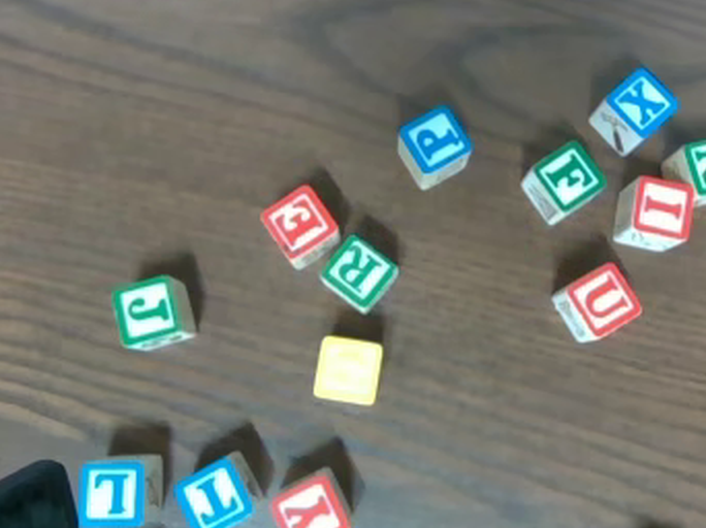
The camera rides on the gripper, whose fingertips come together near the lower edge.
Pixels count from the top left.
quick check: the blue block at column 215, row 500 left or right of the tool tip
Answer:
left
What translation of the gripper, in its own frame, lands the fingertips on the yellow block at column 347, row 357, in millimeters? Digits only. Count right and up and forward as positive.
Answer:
[-24, -115, 207]
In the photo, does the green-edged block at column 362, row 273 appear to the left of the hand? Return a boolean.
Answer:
True
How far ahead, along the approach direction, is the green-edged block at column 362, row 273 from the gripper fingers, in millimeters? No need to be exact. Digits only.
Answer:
232
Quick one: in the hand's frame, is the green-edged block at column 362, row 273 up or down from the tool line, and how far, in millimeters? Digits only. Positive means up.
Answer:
-80
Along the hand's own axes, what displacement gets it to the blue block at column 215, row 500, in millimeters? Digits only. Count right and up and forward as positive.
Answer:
[-87, -169, 167]
